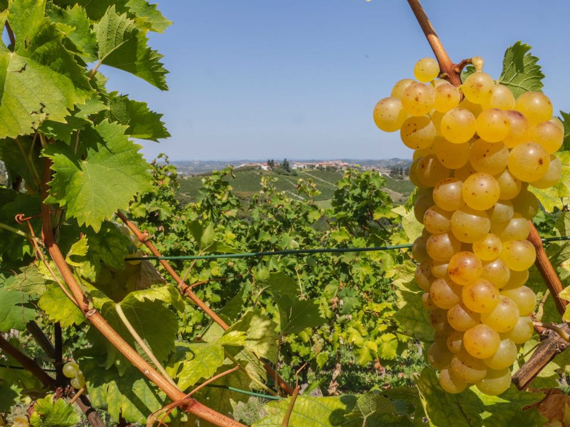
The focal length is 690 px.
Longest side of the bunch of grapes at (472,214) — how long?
Approximately 6.4 in
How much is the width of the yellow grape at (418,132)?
Approximately 0.7 in
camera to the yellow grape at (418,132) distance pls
Approximately 13.2 in
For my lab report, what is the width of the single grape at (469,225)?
Approximately 0.7 in
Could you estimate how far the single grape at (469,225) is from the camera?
Approximately 13.1 in
